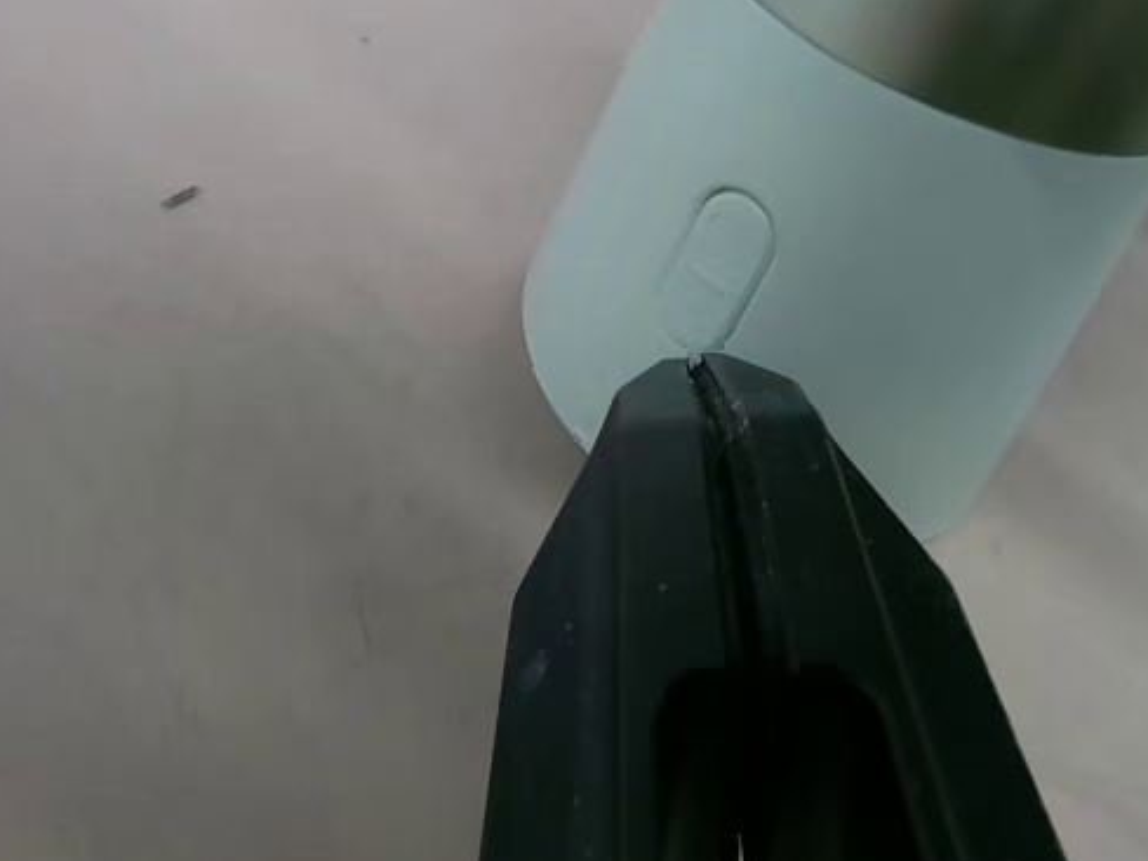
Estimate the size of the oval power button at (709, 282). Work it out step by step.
Physical span ≈ 1.9 cm
Edge pixels: (677, 343), (753, 200)
Span in pixels = √((753 - 677)² + (343 - 200)²) = 162 px
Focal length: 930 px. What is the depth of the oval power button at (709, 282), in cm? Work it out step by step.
Depth = focal length × physical span / span in pixels = 930 × 1.9 / 162 = 10.9 cm
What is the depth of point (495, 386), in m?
0.135
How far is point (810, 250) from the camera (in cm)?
9.9
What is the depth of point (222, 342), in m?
0.130
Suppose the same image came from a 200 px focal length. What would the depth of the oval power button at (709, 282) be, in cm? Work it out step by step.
Depth = focal length × physical span / span in pixels = 200 × 1.9 / 162 = 2.3 cm
